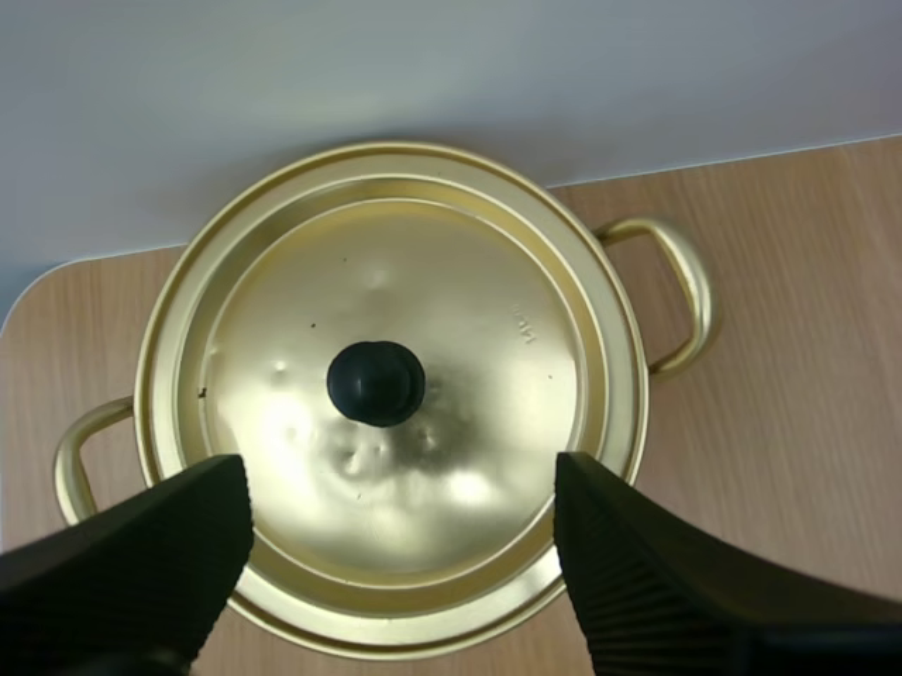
When the gold pot and the small black knob are compared by camera distance, the farther is the gold pot.
The breadth of the small black knob is about 1.1 inches.
